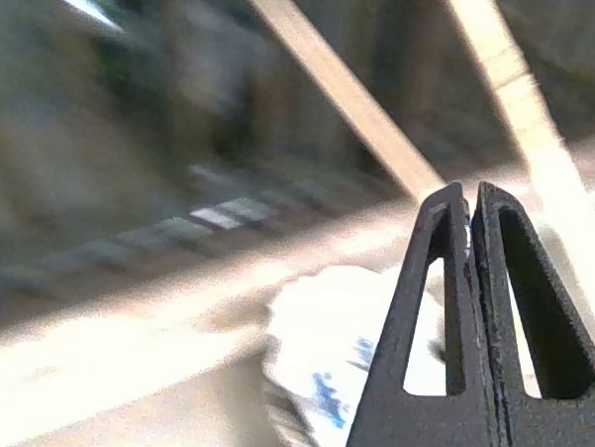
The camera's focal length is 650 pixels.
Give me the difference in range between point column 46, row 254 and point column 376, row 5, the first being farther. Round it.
0.16 m
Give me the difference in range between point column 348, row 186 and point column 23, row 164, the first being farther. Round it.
0.33 m
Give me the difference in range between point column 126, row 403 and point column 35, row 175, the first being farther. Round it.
0.42 m
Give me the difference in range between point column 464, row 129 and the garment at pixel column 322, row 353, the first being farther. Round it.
0.19 m
